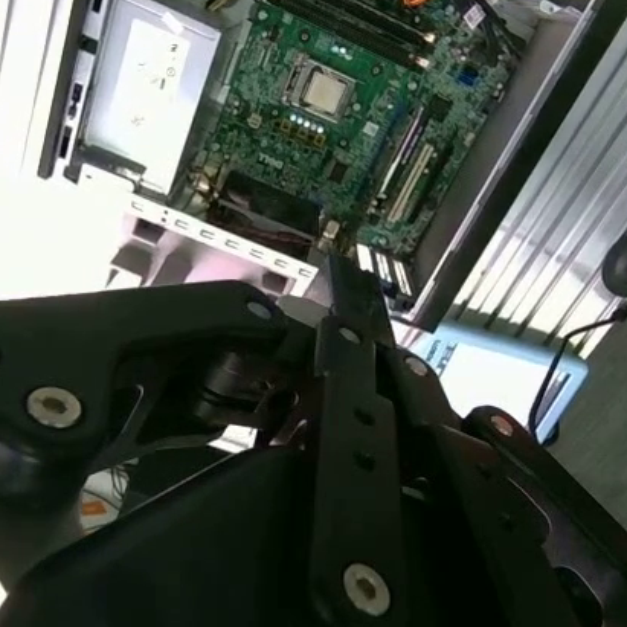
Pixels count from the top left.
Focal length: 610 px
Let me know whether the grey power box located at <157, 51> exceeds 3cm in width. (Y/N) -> Y
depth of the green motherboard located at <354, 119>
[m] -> 0.604m
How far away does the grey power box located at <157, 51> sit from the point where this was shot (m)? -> 0.447m
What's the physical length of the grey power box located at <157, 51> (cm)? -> 11.8cm
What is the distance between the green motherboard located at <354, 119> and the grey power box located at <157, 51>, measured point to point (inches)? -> 8.8in
